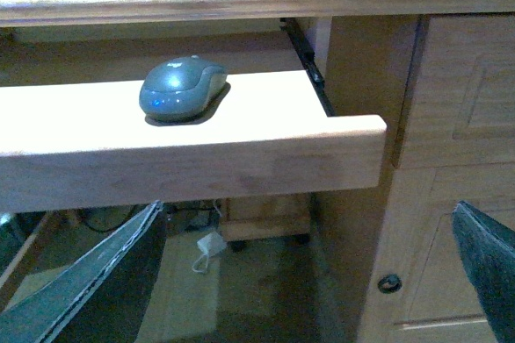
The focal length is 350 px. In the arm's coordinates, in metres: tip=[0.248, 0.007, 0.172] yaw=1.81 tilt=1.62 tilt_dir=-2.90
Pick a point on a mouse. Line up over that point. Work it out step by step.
Mouse: pixel (182, 88)
Where the gripper would land: (304, 341)
Gap right in the picture ≈ -0.077 m
Gap up in the picture ≈ 0.157 m
Picture right, in the arm's axes = (cos(yaw), sin(yaw)) = (cos(1.81), sin(1.81)) = (-0.237, 0.972)
Picture up, in the arm's axes = (-sin(yaw), cos(yaw)) = (-0.972, -0.237)
Move = gap right * picture right + gap up * picture up = -0.077 * (-0.237, 0.972) + 0.157 * (-0.972, -0.237) = (-0.134, -0.112) m
Target = tip + move = (0.248, 0.007) + (-0.134, -0.112) = (0.114, -0.105) m
Length of the move = sqrt((-0.134)^2 + (-0.112)^2) = 0.175 m
Lined up to begin with (within 0.02 m)? 0.175 >= 0.02, so no
